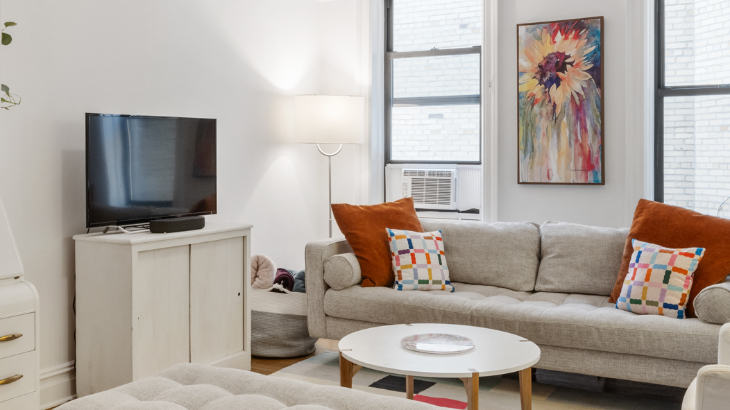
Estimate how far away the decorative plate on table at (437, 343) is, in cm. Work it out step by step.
Opposite edges: (401, 343), (473, 343)
True size ~ 28.4 cm
Size in pixels = 473 - 401 = 72 px
Focal length ~ 840 px
Distance = focal length * true size / size in pixels = 840 * 28.4 / 72 = 331.3 cm
